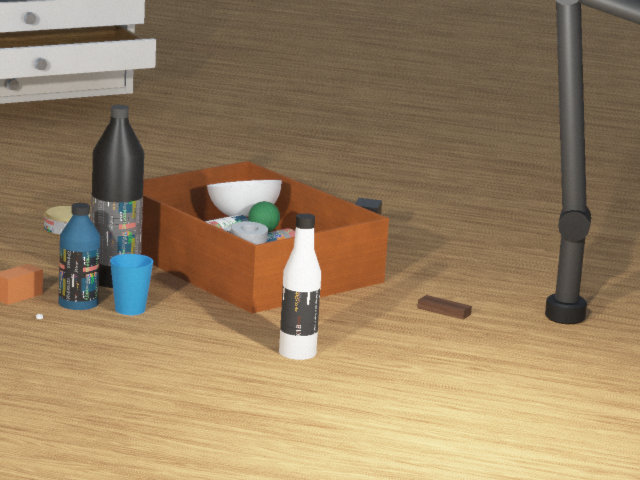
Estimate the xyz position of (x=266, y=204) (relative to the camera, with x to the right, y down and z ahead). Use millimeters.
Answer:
(-95, -63, 3688)

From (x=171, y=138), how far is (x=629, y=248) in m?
1.08

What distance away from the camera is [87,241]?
11.254ft

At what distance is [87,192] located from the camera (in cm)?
408.2

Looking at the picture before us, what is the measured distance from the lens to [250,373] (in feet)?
10.65

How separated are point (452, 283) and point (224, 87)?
1381 millimetres

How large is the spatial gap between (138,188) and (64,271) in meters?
0.20

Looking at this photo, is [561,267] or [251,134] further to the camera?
[251,134]

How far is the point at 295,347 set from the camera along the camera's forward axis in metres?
3.31

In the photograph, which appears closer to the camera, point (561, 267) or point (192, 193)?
point (561, 267)

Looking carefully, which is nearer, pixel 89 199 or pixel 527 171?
pixel 89 199

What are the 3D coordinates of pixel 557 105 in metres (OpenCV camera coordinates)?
(0.566, -0.321, 4.947)

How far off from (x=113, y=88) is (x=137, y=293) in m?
1.44

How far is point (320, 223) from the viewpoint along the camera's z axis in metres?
3.79

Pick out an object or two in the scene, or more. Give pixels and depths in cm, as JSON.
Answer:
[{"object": "bottle", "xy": [79, 261], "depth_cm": 343.7}, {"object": "bowl", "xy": [243, 195], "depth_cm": 373.1}]

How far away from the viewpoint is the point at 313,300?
3289mm

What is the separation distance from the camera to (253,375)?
323.9cm

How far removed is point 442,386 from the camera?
324.1cm
